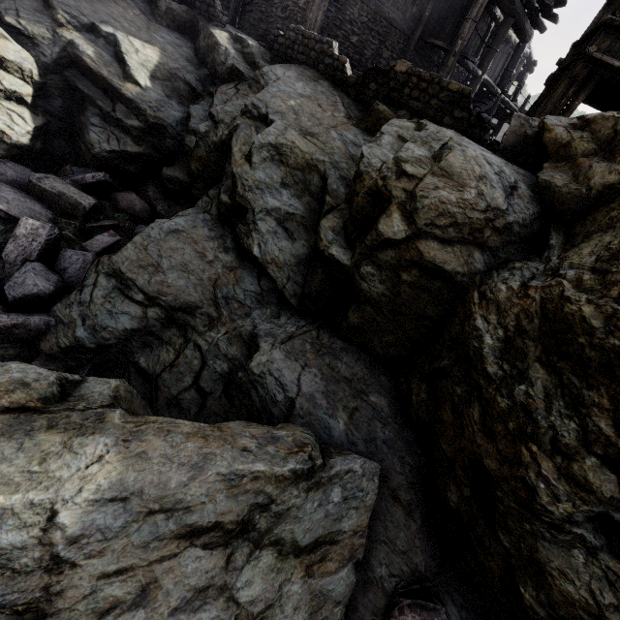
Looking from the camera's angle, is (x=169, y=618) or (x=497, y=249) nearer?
(x=169, y=618)

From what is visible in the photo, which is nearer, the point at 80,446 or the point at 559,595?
the point at 80,446

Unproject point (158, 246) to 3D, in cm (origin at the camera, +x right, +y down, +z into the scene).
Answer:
(-289, -121, 591)

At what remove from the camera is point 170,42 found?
8719mm

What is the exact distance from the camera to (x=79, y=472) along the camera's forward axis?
231cm

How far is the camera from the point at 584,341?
2756 millimetres

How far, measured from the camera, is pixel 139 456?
98.3 inches

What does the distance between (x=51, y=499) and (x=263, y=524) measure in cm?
166

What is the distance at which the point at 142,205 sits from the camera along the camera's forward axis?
8.09 m

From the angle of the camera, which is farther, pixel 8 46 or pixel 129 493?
pixel 8 46

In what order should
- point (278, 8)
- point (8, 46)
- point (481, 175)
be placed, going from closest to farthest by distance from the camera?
point (481, 175)
point (8, 46)
point (278, 8)

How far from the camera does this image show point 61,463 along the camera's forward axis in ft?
7.66

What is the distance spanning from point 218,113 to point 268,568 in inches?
340

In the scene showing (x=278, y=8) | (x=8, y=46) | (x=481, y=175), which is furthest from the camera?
(x=278, y=8)

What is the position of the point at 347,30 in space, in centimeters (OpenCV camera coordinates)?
(133, -997, 1105)

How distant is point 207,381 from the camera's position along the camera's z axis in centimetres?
498

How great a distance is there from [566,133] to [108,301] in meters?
7.55

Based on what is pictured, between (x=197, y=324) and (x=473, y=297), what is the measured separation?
4.39 metres

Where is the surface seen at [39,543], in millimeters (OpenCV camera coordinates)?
(-1813, 1567, 2076)

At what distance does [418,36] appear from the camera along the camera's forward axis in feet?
42.0

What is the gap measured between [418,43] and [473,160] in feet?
43.2

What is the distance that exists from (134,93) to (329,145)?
5.36m

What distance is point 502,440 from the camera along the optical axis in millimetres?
3049
